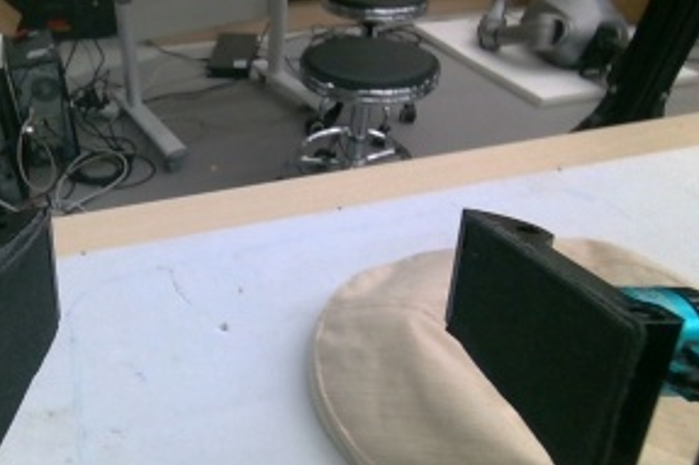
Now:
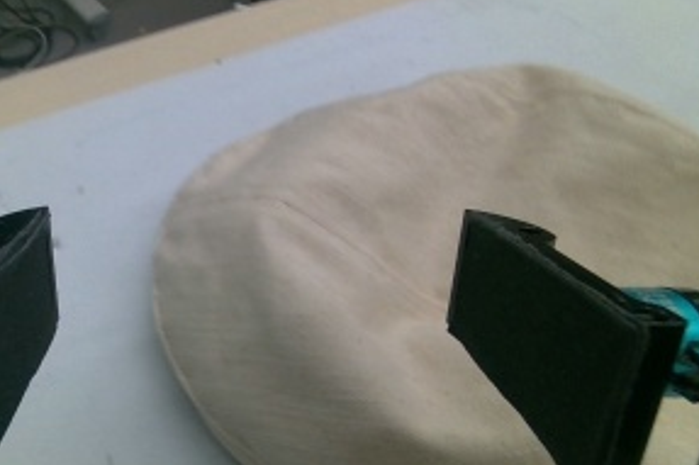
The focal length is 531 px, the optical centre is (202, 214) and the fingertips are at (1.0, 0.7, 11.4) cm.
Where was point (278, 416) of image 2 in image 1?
[429, 454]
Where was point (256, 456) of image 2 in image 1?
out of view
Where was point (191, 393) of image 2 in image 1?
[351, 440]
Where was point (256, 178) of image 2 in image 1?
[399, 293]
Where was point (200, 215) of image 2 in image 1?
[357, 314]
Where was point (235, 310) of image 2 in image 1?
[391, 380]
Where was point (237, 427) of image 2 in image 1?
[394, 464]
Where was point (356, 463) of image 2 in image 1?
out of view
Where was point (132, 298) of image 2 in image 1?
[289, 373]
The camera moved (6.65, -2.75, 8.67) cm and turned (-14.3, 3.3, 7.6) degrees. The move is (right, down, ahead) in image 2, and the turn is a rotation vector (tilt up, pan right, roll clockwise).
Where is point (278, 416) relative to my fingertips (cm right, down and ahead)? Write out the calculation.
Same point in image 1: (429, 454)
Lens distortion: small
Without the rotation = (429, 454) rotated by (14.3, -3.3, -7.6) degrees = (398, 278)
Parallax in y = 278 − 416 = -138 px
Pixels from centre = 278 − 214 = 64 px
Depth = (focal length × move down − pixels from centre × move ahead) / parallax = (531 × (-2.75) − 64 × 8.67) / (-138) = (-1460.25 − 554.88) / (-138) = -2015.13 / (-138) = 14.6 cm
Right of the camera = (x − centre x) × depth / focal length = (278 − 202) × 14.6 / 531 = 2.1 cm
Down from the camera = (y − centre y) × depth / focal length = (416 − 214) × 14.6 / 531 = 5.6 cm
Offset = (right, down, depth) − fingertips = (2.1, 5.6, 14.6) − (1.0, 0.7, 11.4) = (1.1, 4.9, 3.2) cm
Is that point where the fingertips would close? no
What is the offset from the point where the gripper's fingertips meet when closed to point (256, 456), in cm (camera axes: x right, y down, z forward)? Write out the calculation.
Same point in image 1: out of view, so can't triangulate
Depth by eye ≈ 15.7 cm
Right of the camera = (x − centre x) × depth / focal length = (256 − 202) × 15.7 / 531 = 1.6 cm
Down from the camera = (y − centre y) × depth / focal length = (456 − 214) × 15.7 / 531 = 7.2 cm
Offset = (right, down, depth) − fingertips = (1.6, 7.2, 15.7) − (1.0, 0.7, 11.4) = (0.6, 6.5, 4.3) cm
Is that point where the fingertips would close? no
